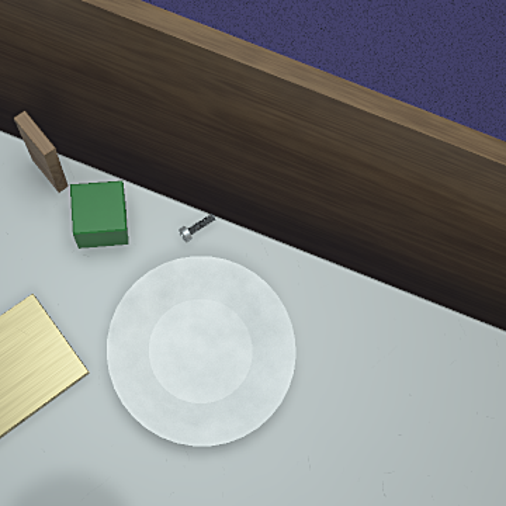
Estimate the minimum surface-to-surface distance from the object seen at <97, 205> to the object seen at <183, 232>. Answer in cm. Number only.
4.8
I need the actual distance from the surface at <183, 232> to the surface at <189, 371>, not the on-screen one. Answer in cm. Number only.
12.9
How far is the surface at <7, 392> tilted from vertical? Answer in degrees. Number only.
90
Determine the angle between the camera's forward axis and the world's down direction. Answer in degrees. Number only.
17
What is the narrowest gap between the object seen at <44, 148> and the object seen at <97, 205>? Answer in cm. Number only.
1.7
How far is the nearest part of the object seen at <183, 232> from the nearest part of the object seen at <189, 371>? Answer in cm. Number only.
2.2
